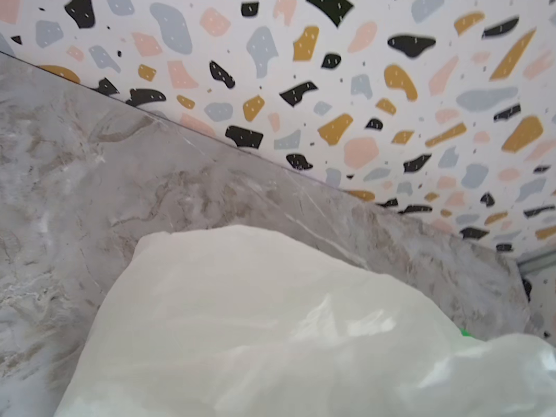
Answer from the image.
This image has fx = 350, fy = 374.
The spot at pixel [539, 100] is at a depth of 0.522 meters.
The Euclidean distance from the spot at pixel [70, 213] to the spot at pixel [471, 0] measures 0.454 meters.
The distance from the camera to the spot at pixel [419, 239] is 0.663 meters.
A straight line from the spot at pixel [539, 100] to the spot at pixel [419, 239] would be 0.237 meters long.
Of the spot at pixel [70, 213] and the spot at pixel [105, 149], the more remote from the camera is the spot at pixel [105, 149].
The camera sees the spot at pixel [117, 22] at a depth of 0.387 meters.
